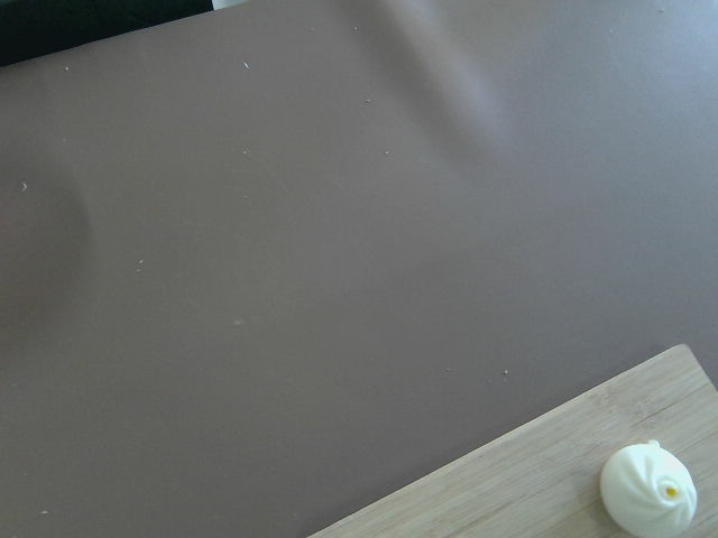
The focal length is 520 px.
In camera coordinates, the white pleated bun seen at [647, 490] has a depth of 33.8 cm.
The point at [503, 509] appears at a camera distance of 35.3 cm.
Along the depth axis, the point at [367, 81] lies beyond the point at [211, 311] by 8.9 cm.
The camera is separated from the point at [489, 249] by 43.9 cm.
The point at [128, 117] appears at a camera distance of 46.0 cm.
